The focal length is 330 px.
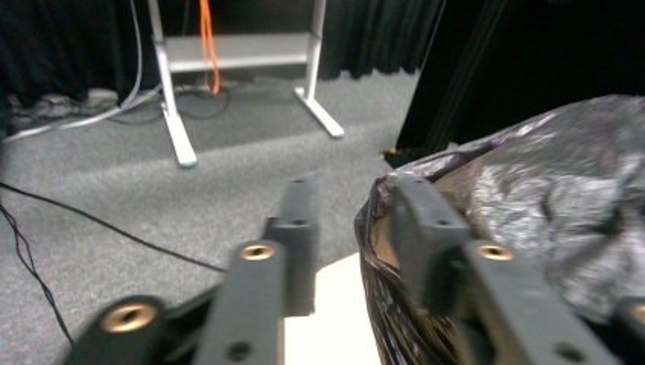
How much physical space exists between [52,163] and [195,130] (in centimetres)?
56.8

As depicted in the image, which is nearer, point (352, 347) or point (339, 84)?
point (352, 347)

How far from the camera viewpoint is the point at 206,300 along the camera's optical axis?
2.59 inches

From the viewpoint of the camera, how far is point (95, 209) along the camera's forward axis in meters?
1.166

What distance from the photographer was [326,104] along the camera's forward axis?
1.953 meters

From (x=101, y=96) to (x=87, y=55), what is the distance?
196mm

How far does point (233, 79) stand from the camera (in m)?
1.940

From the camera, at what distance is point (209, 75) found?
6.096 feet

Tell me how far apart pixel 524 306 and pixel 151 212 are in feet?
4.315

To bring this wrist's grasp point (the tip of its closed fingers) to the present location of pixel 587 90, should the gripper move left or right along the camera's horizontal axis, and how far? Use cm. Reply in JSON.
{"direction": "right", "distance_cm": 83.0}

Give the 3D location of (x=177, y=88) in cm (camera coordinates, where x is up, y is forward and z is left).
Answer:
(52.0, 181.1, 80.5)

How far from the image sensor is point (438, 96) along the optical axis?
1.381m

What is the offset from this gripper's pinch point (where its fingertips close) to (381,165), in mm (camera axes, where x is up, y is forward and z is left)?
(96, 1483, -269)

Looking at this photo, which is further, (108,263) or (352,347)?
(108,263)

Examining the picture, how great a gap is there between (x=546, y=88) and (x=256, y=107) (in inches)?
52.23

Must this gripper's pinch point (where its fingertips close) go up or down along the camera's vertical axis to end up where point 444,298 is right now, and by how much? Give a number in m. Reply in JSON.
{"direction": "down", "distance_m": 0.021}

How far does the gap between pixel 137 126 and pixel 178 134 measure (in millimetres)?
226

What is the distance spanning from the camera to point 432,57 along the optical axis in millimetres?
1273

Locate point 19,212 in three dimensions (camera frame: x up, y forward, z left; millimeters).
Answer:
(-97, 1108, 1029)

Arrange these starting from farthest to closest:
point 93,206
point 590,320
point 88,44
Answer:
point 88,44 → point 93,206 → point 590,320

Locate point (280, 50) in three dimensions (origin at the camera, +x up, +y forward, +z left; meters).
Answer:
(0.675, 1.679, 0.218)

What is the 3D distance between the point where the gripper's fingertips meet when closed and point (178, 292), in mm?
1039

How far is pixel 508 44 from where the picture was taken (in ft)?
4.050

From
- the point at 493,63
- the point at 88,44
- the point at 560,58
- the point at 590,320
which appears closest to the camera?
the point at 590,320

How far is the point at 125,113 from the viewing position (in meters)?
1.585

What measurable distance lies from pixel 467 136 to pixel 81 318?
5.096ft

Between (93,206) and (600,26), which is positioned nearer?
(600,26)
